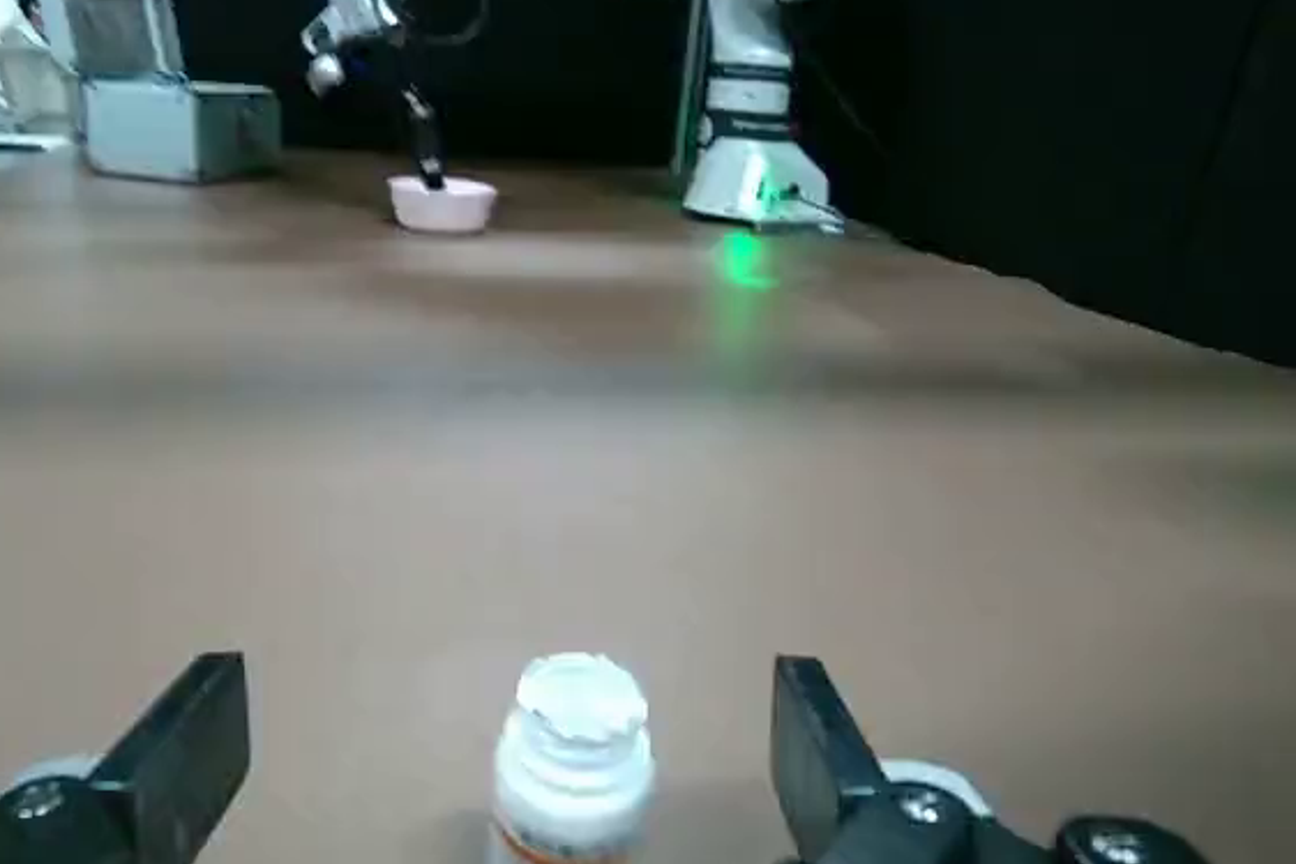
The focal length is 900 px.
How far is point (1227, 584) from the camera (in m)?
0.37
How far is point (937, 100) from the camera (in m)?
1.11
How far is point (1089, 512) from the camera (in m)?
0.43
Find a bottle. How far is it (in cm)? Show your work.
Location: (568, 807)
Endpoints: (493, 781), (652, 795)
Size in pixels = √((652 − 493)² + (795 − 781)²) = 160 px
True size ≈ 3.4 cm
Depth = focal length × true size / size in pixels = 900 × 3.4 / 160 = 19.1 cm
